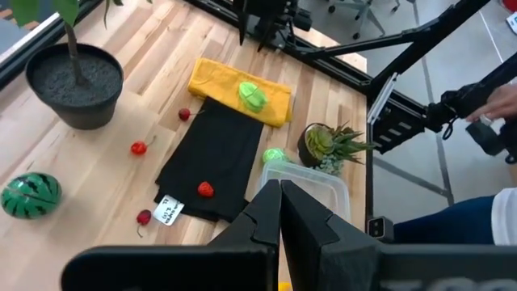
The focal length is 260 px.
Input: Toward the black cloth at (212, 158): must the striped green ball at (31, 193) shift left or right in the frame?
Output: Right
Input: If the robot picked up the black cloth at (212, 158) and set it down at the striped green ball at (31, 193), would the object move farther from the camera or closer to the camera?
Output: Closer
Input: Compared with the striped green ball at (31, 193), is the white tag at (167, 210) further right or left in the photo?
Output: Right
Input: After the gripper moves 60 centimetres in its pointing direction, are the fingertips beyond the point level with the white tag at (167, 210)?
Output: Yes
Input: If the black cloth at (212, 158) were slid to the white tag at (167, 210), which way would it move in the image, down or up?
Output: Down
